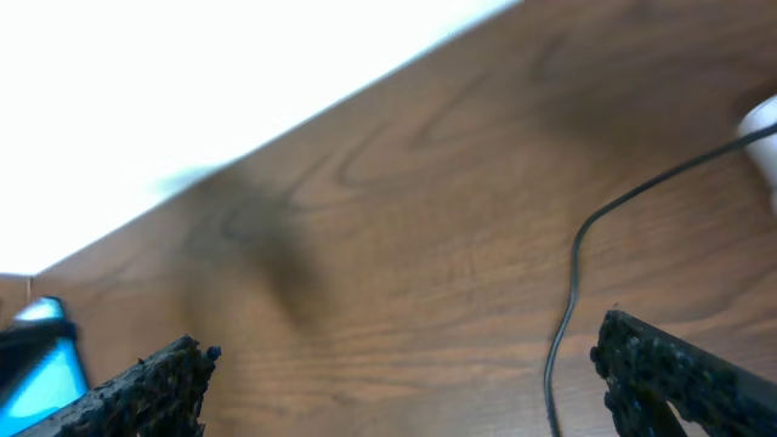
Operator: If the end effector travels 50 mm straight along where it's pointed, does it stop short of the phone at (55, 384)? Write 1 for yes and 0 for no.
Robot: 1
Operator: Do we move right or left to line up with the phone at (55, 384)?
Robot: Left
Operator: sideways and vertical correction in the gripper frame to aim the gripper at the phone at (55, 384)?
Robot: 221 mm left / 139 mm down
